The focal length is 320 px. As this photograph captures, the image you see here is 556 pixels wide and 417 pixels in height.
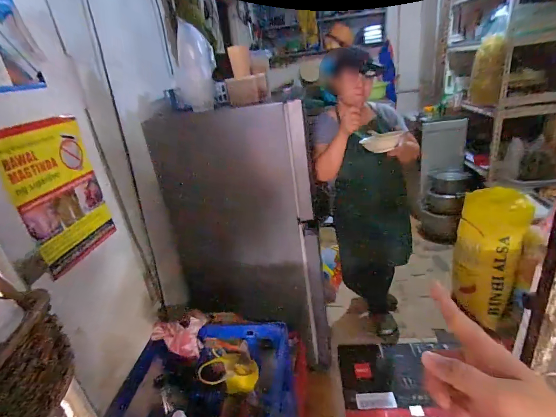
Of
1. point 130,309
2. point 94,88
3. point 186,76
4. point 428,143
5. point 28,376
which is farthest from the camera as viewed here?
point 428,143

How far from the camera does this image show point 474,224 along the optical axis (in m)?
1.60

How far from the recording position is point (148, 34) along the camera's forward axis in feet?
4.15

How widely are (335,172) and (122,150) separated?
0.82 m

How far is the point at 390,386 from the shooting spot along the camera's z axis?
1.38 metres

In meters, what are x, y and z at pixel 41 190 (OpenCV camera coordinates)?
(-0.461, -0.035, 0.623)

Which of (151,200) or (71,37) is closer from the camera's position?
(71,37)

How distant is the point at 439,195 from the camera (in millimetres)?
2358

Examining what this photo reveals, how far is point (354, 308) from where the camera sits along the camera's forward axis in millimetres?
1726

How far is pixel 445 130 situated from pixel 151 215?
2272 mm

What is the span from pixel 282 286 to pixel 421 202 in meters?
1.57

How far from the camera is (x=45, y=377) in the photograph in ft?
1.08

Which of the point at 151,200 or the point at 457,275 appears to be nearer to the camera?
the point at 151,200

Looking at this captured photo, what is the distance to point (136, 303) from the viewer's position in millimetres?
886

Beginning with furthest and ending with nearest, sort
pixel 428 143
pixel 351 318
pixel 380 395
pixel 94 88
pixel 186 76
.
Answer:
pixel 428 143, pixel 351 318, pixel 380 395, pixel 186 76, pixel 94 88

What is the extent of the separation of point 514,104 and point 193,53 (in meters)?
1.92

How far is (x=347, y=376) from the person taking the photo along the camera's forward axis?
148.4 cm

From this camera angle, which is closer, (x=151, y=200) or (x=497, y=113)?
(x=151, y=200)

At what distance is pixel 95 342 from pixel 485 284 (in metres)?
1.72

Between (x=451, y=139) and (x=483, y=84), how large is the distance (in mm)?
504

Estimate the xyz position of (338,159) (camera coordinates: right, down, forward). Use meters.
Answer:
(0.249, -0.204, 1.324)

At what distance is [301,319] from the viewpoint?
1.39 metres

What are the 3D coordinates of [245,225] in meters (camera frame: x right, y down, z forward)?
(-0.147, 0.077, 1.445)
